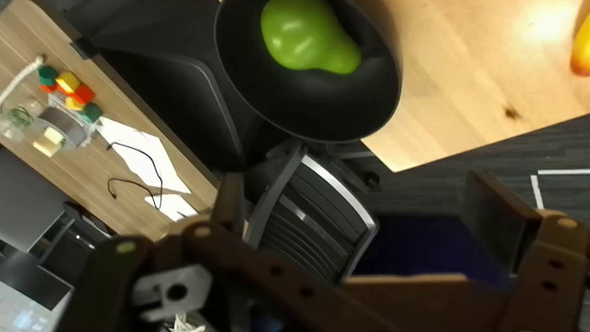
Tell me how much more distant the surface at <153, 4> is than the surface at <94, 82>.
54.9cm farther.
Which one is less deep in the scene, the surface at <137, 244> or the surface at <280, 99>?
Should be the surface at <137, 244>.
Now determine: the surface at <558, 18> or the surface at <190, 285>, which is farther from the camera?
That's the surface at <558, 18>.
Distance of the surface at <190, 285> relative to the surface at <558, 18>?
My estimate is 31.0cm.
